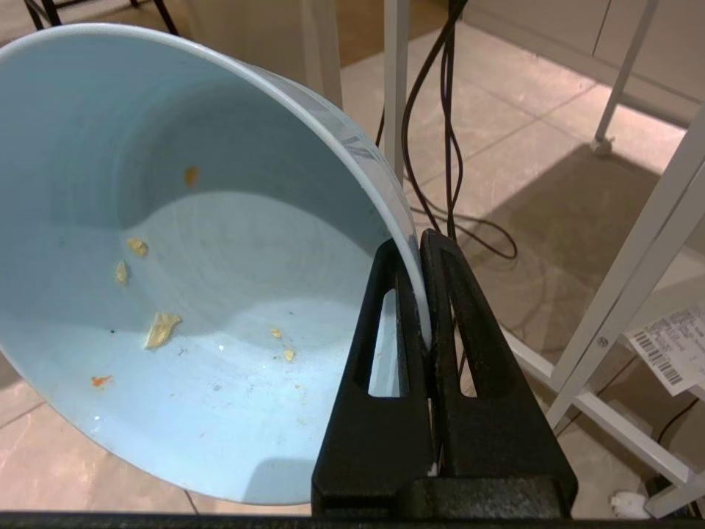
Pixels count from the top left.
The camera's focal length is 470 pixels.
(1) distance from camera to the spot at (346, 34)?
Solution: About 174.3 cm.
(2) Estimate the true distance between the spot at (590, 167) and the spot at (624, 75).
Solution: About 22.3 cm.
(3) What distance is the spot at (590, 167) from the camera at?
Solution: About 116.2 cm.
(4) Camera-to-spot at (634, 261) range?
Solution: About 44.0 cm.
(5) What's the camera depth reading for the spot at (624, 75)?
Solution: About 104.6 cm.
